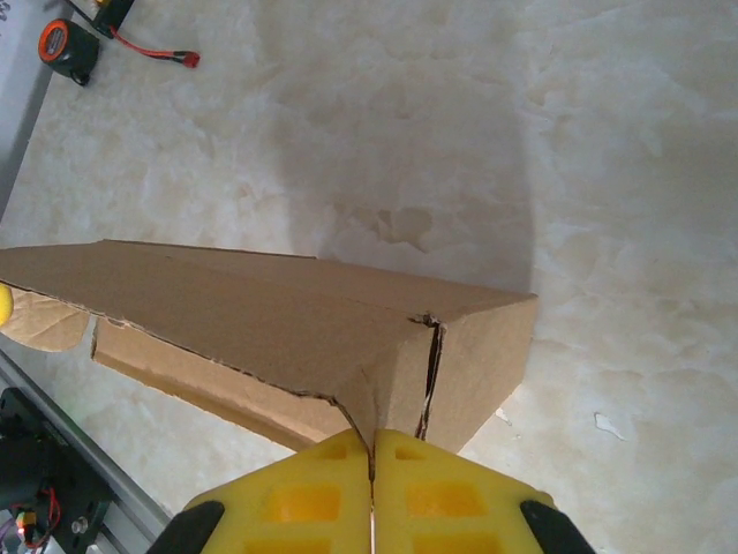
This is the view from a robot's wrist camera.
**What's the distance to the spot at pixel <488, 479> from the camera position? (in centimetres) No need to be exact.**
7 cm

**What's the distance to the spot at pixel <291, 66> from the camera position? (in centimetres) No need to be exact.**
36 cm

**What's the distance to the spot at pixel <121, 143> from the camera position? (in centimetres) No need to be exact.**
45 cm

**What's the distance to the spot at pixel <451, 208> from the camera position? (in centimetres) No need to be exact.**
28 cm

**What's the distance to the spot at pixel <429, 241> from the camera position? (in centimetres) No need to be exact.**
29 cm

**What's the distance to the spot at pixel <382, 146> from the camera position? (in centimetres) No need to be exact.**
31 cm

